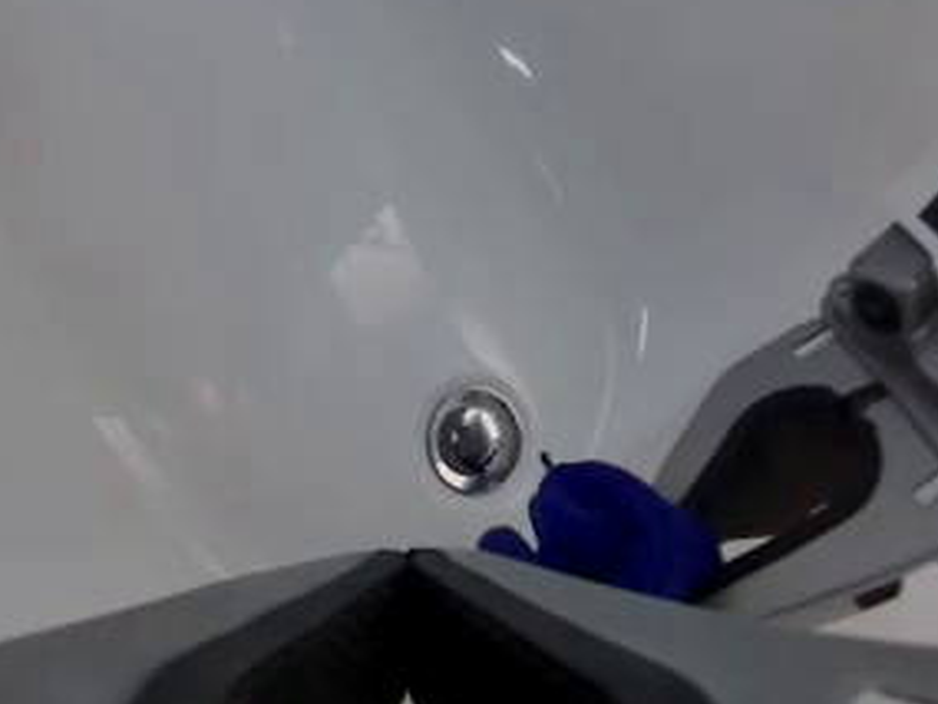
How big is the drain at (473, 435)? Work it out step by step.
Real size ≈ 6.9 cm
Edge pixels: (473, 388), (473, 494)
Size in pixels = 494 - 388 = 106 px
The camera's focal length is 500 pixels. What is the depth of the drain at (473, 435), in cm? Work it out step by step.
Distance = focal length × real size / size in pixels = 500 × 6.9 / 106 = 32.5 cm
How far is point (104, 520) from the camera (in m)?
0.228
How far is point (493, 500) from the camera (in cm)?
31.1
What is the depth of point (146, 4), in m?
0.280
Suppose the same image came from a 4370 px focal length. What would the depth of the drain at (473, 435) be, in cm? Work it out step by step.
Distance = focal length × real size / size in pixels = 4370 × 6.9 / 106 = 284.5 cm
